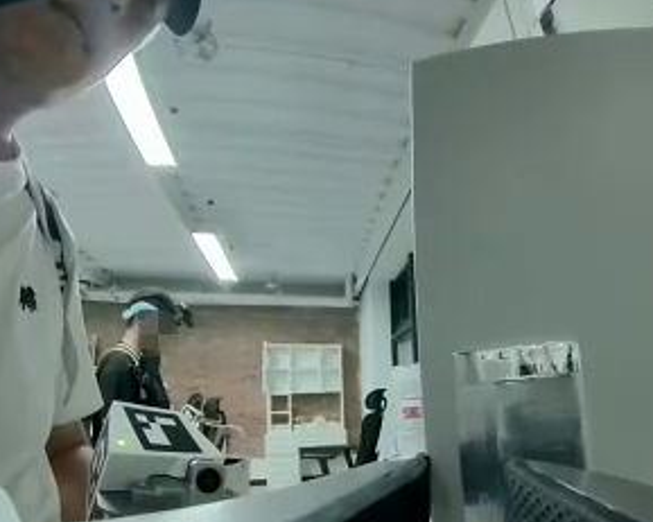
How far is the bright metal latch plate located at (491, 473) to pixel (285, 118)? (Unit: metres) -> 2.48
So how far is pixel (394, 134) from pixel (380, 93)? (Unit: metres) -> 0.38
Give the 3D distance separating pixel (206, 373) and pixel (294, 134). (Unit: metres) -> 3.76
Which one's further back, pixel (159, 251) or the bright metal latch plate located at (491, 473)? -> pixel (159, 251)
